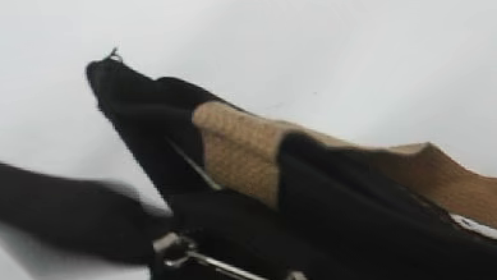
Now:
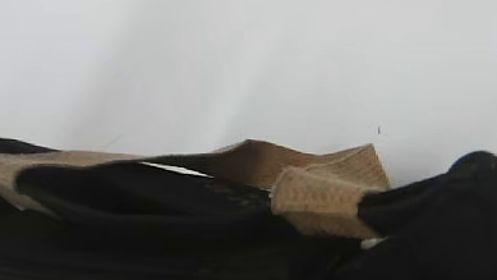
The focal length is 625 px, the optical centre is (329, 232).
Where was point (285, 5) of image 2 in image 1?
[445, 7]
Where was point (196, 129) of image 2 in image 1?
[323, 118]
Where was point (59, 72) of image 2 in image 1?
[182, 28]
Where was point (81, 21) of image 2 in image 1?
out of view
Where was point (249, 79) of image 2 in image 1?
[392, 77]
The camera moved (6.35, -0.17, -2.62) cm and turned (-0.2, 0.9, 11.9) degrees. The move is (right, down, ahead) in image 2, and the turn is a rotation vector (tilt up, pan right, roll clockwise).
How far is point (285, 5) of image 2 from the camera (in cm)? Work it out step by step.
In image 1: (445, 7)
Lens distortion: small
Corrected for the turn = (445, 7) rotated by (0.2, -0.9, -11.9) degrees = (386, -13)
Disparity in x = 386 - 285 = 101 px
Pixels from centre = 386 - 329 = 57 px
Depth = (focal length * move right - pixels from centre * move ahead) / disparity = (625 * 6.35 - 57 * (-2.62)) / 101 = (3968.75 - (-149.34)) / 101 = 4118.09 / 101 = 40.8 cm
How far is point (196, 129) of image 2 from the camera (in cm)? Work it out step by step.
In image 1: (323, 118)
Lens distortion: small
Corrected for the turn = (323, 118) rotated by (0.2, -0.9, -11.9) degrees = (290, 120)
Disparity in x = 290 - 196 = 94 px
Pixels from centre = 290 - 329 = -39 px
Depth = (focal length * move right - pixels from centre * move ahead) / disparity = (625 * 6.35 - (-39) * (-2.62)) / 94 = (3968.75 - 102.18) / 94 = 3866.57 / 94 = 41.1 cm
